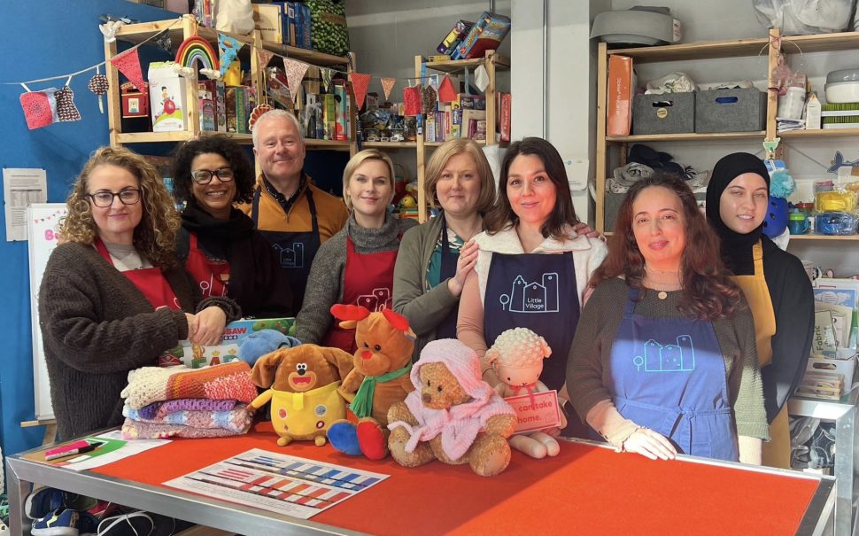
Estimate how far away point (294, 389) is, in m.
1.835
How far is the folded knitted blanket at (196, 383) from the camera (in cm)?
192.8
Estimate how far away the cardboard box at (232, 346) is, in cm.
213.3
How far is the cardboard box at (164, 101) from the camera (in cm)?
377.0
